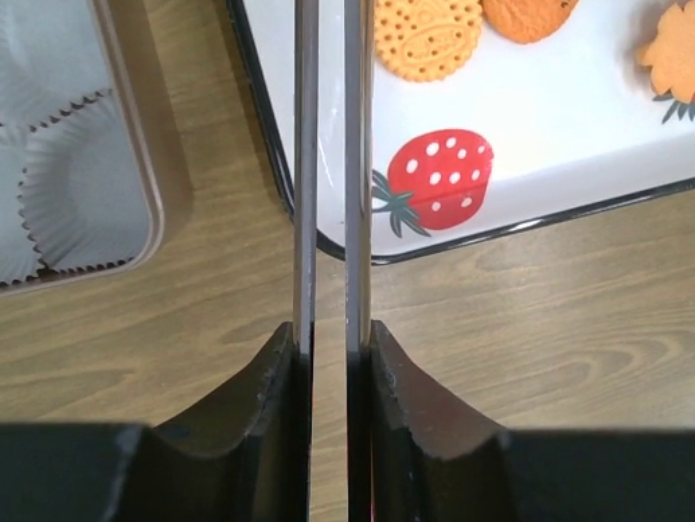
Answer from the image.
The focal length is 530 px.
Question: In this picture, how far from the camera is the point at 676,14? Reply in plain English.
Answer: The point at 676,14 has a depth from the camera of 8.8 inches.

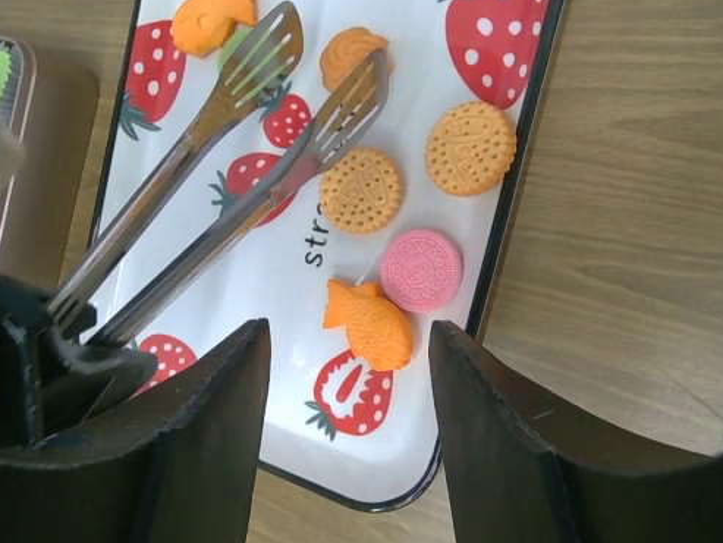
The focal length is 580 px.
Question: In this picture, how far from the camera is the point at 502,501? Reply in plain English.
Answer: The point at 502,501 has a depth from the camera of 3.1 inches.

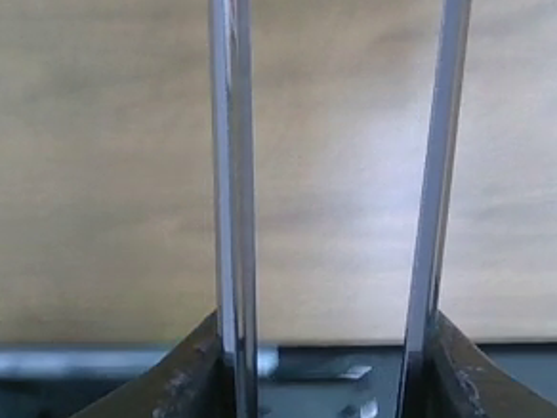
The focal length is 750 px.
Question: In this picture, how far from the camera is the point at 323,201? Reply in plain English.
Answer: The point at 323,201 has a depth from the camera of 12.4 inches.

